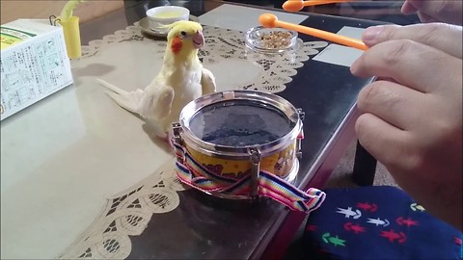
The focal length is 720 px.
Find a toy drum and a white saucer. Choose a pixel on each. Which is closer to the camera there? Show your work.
Toy drum: at (237, 142), depth ≈ 90.0 cm
White saucer: at (153, 33), depth ≈ 134.4 cm
Compare the depths: 90.0 < 134.4
Closer: toy drum
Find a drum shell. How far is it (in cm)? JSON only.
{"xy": [241, 155], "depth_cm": 87.3}
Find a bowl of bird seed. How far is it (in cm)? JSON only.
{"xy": [270, 39], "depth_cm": 130.6}
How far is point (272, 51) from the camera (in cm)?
127.2
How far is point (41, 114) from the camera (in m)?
1.082
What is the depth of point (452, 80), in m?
0.727
